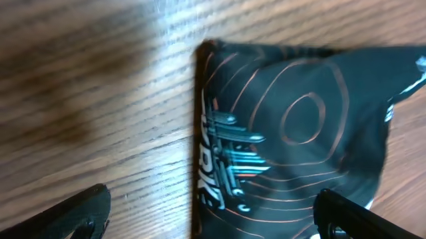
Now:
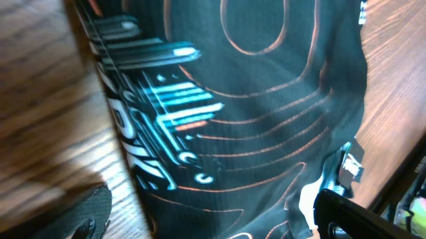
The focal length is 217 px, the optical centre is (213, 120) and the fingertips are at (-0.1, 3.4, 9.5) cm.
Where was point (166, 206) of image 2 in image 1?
[212, 218]
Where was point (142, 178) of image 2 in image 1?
[204, 196]
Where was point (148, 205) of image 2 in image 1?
[201, 214]
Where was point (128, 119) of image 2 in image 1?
[211, 161]
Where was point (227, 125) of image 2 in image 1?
[268, 180]
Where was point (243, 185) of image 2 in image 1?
[268, 220]
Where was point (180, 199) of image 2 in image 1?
[223, 216]
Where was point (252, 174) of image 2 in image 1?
[276, 214]
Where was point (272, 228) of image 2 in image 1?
out of view
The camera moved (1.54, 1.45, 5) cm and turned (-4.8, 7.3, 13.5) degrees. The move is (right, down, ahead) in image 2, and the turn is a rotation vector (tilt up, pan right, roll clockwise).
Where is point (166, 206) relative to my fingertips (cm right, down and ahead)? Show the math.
In image 1: (212, 218)
Lens distortion: small
With the camera's turn undone = (212, 218) rotated by (4.8, -7.3, -13.5) degrees = (205, 198)
Parallax in x = 205 - 166 = 39 px
Pixels from centre = 205 - 213 = -8 px
Depth = (focal length * move right - pixels from centre * move ahead) / parallax = (217 * 1.54 - (-8) * 5) / 39 = (334.18 - (-40)) / 39 = 374.18 / 39 = 9.6 cm
Right of the camera = (x - centre x) * depth / focal length = (166 - 213) * 9.6 / 217 = -2.1 cm
Down from the camera = (y - centre y) * depth / focal length = (206 - 120) * 9.6 / 217 = 3.8 cm
Offset = (right, down, depth) - fingertips = (-2.1, 3.8, 9.6) - (-0.1, 3.4, 9.5) = (-2.0, 0.4, 0.1) cm
If I closed now, would that point be between the fingertips? maybe
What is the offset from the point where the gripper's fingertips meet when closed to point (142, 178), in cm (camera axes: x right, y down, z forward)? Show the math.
In image 1: (204, 196)
Lens distortion: small
With the camera's turn undone = (204, 196) rotated by (4.8, -7.3, -13.5) degrees = (193, 180)
Parallax in x = 193 - 142 = 51 px
Pixels from centre = 193 - 213 = -20 px
Depth = (focal length * move right - pixels from centre * move ahead) / parallax = (217 * 1.54 - (-20) * 5) / 51 = (334.18 - (-100)) / 51 = 434.18 / 51 = 8.5 cm
Right of the camera = (x - centre x) * depth / focal length = (142 - 213) * 8.5 / 217 = -2.8 cm
Down from the camera = (y - centre y) * depth / focal length = (178 - 120) * 8.5 / 217 = 2.3 cm
Offset = (right, down, depth) - fingertips = (-2.8, 2.3, 8.5) - (-0.1, 3.4, 9.5) = (-2.7, -1.1, -1.0) cm
If I closed now, would that point be between the fingertips? maybe
